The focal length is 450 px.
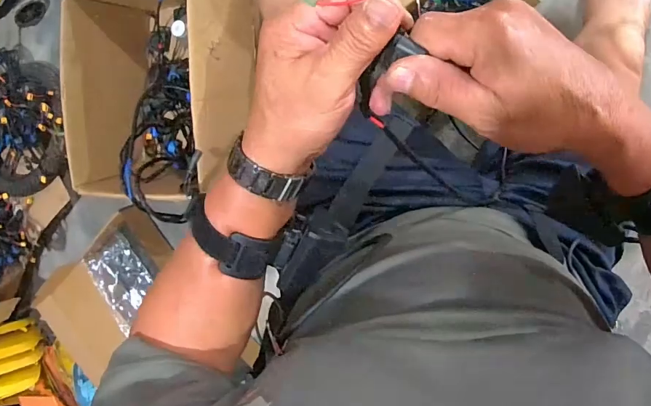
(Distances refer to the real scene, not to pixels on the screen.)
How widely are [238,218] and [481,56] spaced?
0.18 meters

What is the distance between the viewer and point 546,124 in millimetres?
205

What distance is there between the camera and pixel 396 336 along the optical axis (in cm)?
26.5

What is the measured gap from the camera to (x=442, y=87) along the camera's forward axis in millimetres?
220

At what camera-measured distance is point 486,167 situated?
53.1cm

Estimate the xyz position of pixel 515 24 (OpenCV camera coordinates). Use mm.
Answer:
(94, -87, 194)

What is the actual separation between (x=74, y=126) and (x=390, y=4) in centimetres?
79.3

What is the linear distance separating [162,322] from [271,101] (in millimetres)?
195

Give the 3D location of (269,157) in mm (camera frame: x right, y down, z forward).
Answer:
(-33, -26, 261)

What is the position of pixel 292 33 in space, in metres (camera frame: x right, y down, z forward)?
(-0.019, -0.092, 0.232)

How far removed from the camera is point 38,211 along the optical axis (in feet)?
3.68

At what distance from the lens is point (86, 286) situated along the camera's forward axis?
1206 mm

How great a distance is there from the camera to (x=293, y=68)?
0.764 ft

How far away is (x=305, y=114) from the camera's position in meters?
0.24

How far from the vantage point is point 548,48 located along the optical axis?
0.19 metres
